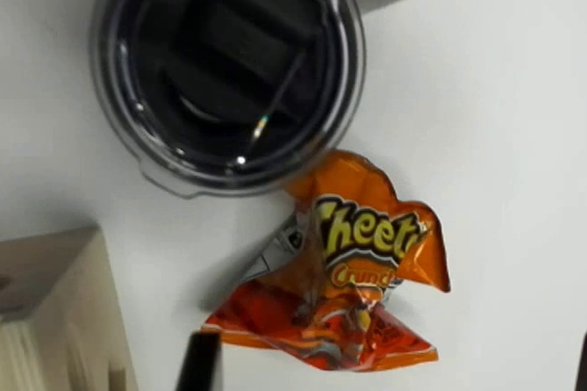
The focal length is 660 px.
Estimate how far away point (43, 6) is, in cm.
30.2
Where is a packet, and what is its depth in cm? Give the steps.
Pixel: (359, 244)
Endpoints: (307, 362), (404, 202)
Span in the image = √((404 − 307)² + (362 − 202)²) = 187 px
Actual span ≈ 8.6 cm
Depth = focal length × actual span / span in the image = 660 × 8.6 / 187 = 30.4 cm
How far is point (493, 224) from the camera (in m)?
0.357
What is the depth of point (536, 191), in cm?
35.5
